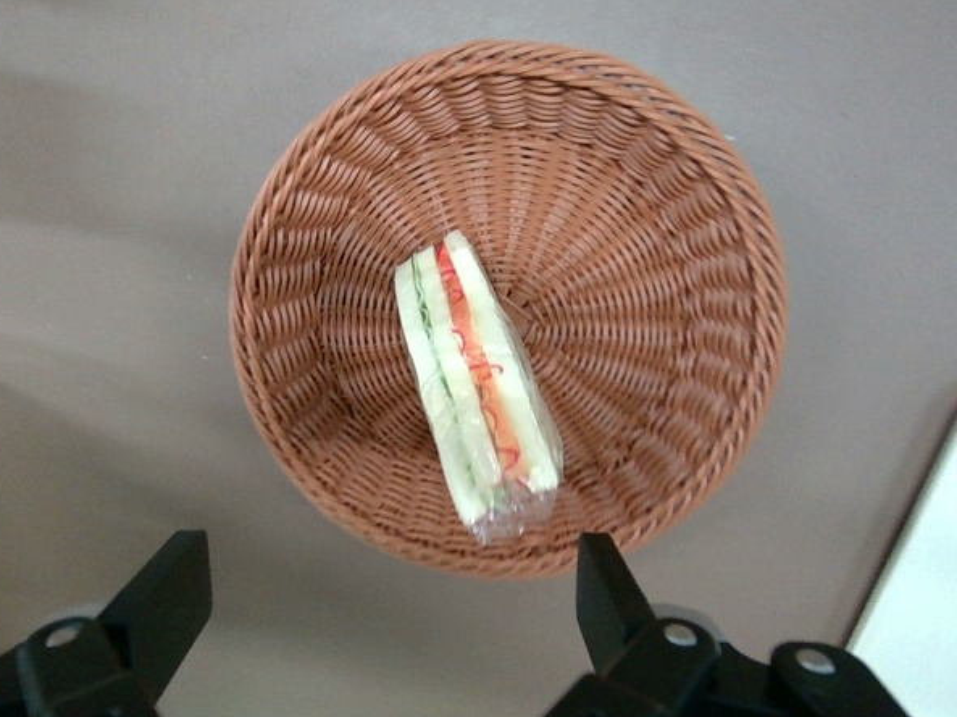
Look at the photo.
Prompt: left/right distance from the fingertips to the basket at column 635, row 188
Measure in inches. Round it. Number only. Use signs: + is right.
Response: 5

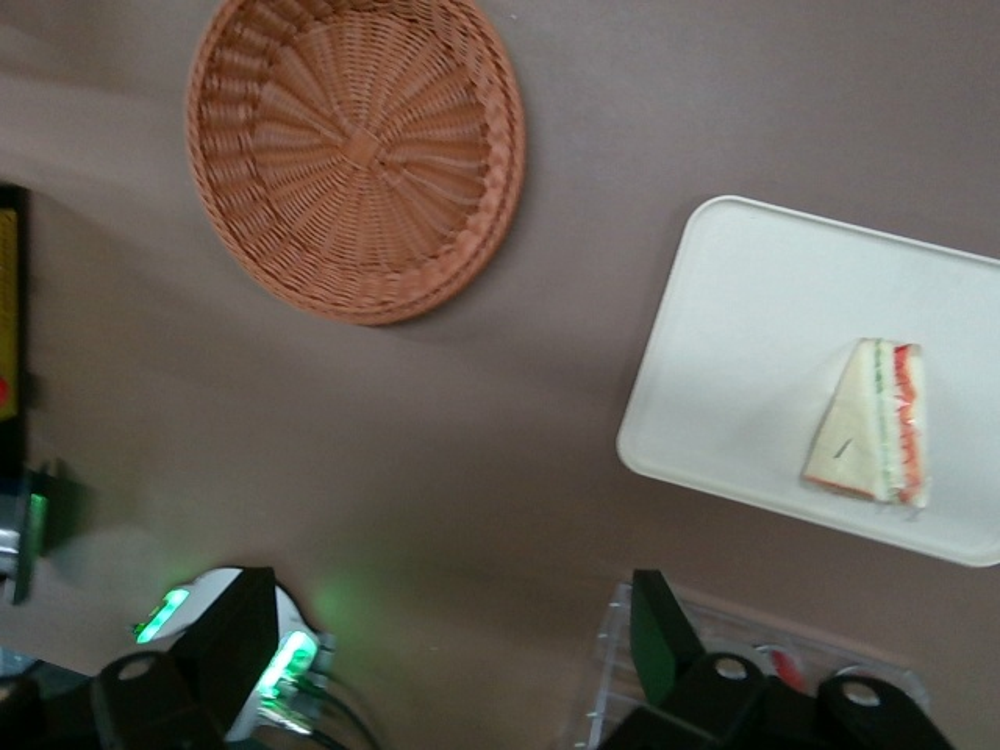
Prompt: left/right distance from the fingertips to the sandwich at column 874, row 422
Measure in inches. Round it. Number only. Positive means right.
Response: 12

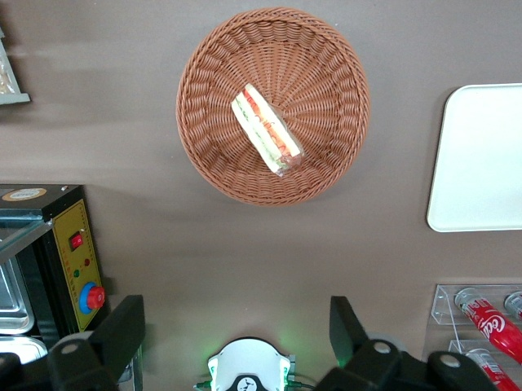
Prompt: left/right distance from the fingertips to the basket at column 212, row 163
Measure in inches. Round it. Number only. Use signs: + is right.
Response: -3

